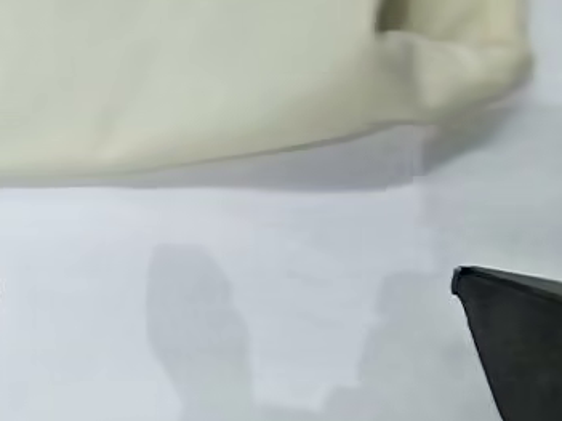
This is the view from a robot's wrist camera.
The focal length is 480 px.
| the surface at column 473, row 303 distance from the surface at column 268, row 242 | 7 cm |
| the surface at column 313, row 272 distance from the surface at column 517, row 108 | 7 cm |
| the surface at column 386, row 336 distance from the surface at column 417, row 364 | 1 cm |
| the surface at column 319, row 357 z-depth | 13 cm |
| sensor-to-surface at column 517, row 108 distance | 14 cm |
